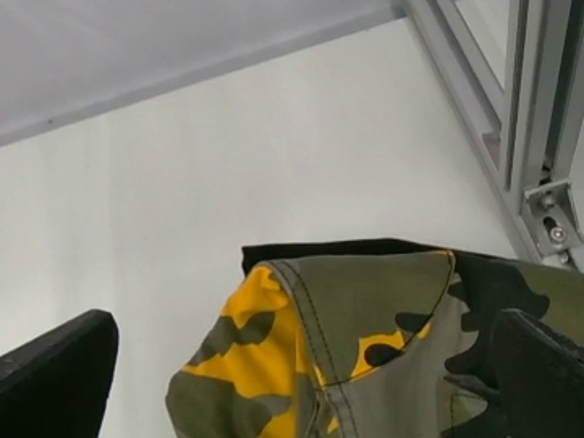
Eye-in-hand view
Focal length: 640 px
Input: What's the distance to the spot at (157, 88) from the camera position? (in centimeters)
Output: 71.6 centimeters, roughly.
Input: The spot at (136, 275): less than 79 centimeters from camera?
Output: Yes
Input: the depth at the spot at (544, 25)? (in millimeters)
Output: The camera is 321 millimeters from the spot at (544, 25).
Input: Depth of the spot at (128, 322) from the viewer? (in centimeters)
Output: Roughly 57.9 centimeters.
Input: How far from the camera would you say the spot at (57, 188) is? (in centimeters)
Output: The depth is 67.5 centimeters.
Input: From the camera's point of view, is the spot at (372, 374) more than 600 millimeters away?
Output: No
